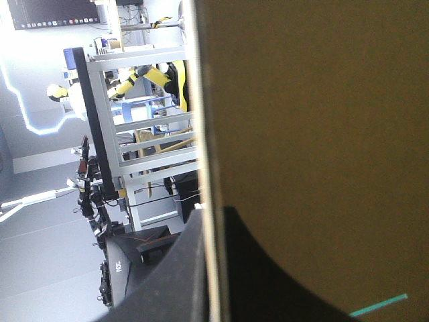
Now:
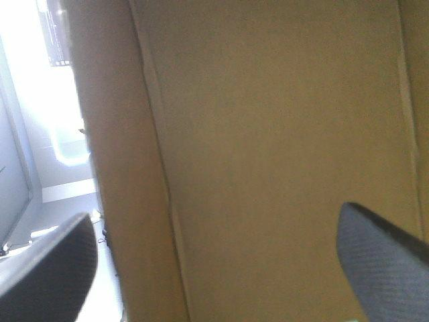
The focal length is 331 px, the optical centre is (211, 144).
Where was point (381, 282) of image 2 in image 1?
on the gripper
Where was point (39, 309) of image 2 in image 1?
on the gripper
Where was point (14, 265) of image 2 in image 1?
on the gripper
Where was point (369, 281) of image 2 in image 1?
on the gripper
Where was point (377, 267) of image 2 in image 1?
on the gripper
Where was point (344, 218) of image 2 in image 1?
on the gripper
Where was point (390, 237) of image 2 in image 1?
on the gripper
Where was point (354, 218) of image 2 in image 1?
on the gripper
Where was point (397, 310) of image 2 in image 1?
on the gripper
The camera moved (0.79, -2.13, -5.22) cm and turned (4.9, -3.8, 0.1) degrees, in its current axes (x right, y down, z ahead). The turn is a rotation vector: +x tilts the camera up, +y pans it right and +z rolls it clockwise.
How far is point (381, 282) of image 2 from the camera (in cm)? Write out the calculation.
Match in image 1: it moves with the camera, so can't triangulate
Depth by eye ≈ 9.3 cm
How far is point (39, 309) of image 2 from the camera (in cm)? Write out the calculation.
Match in image 1: it moves with the camera, so can't triangulate
Depth by eye ≈ 8.5 cm
